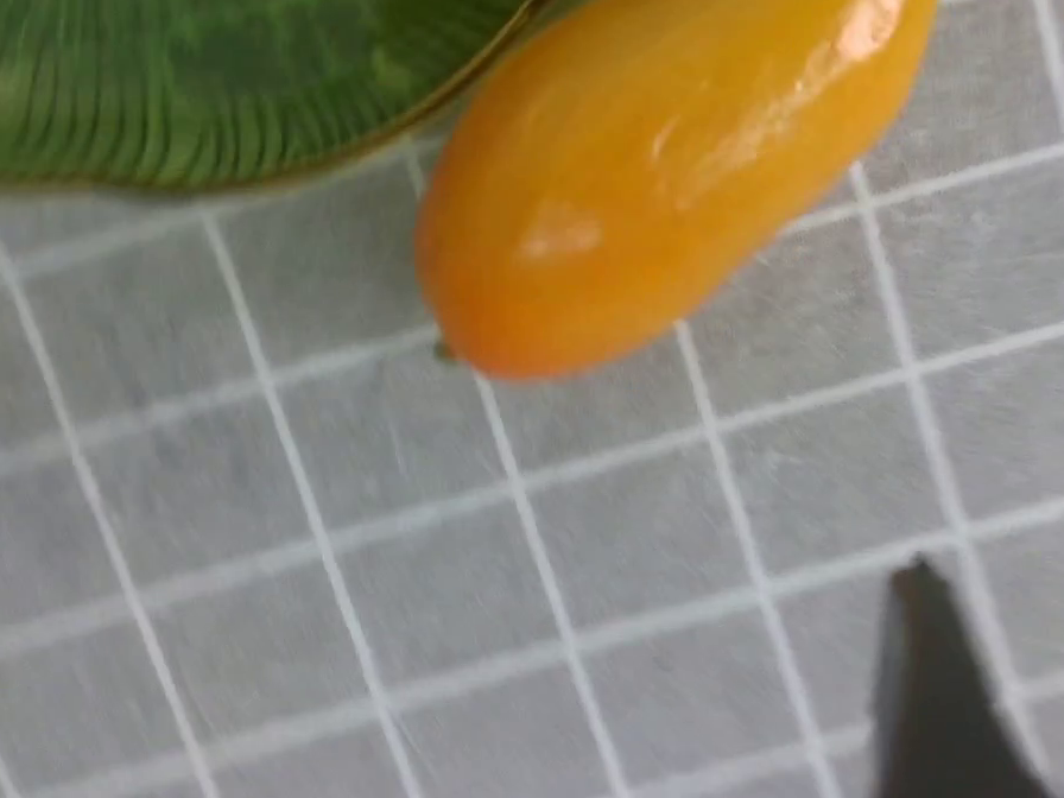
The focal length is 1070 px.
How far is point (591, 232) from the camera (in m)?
0.187
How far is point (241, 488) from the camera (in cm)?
25.6
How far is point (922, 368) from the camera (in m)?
0.245
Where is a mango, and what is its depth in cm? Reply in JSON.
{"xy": [672, 157], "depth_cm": 18.4}
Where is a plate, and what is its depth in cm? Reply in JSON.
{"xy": [160, 87], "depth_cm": 23.8}
